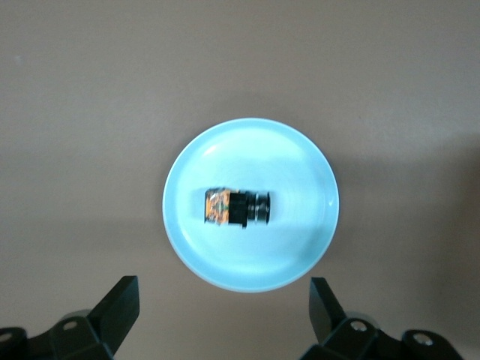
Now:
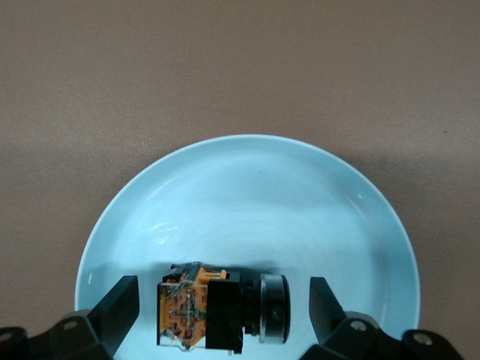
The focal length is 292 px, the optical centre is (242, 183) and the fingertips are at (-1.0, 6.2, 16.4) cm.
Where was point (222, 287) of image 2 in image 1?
[236, 196]
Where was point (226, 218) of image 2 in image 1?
[238, 163]
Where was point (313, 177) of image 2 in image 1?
[285, 141]
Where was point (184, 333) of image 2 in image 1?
[217, 217]
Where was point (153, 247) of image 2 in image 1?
[200, 178]
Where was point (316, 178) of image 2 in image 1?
[287, 142]
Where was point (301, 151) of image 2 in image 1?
[278, 127]
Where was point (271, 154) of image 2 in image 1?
[263, 129]
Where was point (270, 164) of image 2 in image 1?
[262, 134]
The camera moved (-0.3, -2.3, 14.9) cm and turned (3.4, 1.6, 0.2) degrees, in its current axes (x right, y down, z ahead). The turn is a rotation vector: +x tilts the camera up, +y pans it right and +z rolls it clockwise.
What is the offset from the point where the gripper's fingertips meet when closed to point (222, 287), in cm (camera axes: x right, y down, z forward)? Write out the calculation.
Match in image 1: (236, 196)
Lens distortion: small
Without the rotation = (236, 196) rotated by (-3.4, -1.6, -0.2) degrees = (228, 213)
Shift in y = 213 - 287 = -74 px
Pixels from centre = 213 - 183 = 30 px
Depth = (focal length * move down - pixels from centre * move ahead) / shift = (292 * (-2.3) - 30 * 14.9) / (-74) = (-671.6 - 447) / (-74) = -1118.6 / (-74) = 15.1 cm
Right of the camera = (x - centre x) * depth / focal length = (222 - 242) * 15.1 / 292 = -1.0 cm
Down from the camera = (y - centre y) * depth / focal length = (287 - 183) * 15.1 / 292 = 5.4 cm
Offset = (right, down, depth) - fingertips = (-1.0, 5.4, 15.1) - (-1.0, 6.2, 16.4) = (0.0, -0.8, -1.3) cm
Between the fingers? yes
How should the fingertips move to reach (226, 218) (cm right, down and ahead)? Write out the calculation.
Match in image 1: (238, 163)
Lens distortion: small
Without the rotation = (238, 163) rotated by (-3.4, -1.6, -0.2) degrees = (230, 180)
Shift in y = 180 - 218 = -38 px
Pixels from centre = 180 - 183 = -3 px
Depth = (focal length * move down - pixels from centre * move ahead) / shift = (292 * (-2.3) - (-3) * 14.9) / (-38) = (-671.6 - (-44.7)) / (-38) = -626.9 / (-38) = 16.5 cm
Right of the camera = (x - centre x) * depth / focal length = (226 - 242) * 16.5 / 292 = -0.9 cm
Down from the camera = (y - centre y) * depth / focal length = (218 - 183) * 16.5 / 292 = 2.0 cm
Offset = (right, down, depth) - fingertips = (-0.9, 2.0, 16.5) - (-1.0, 6.2, 16.4) = (0.1, -4.2, 0.1) cm
Between the fingers? no
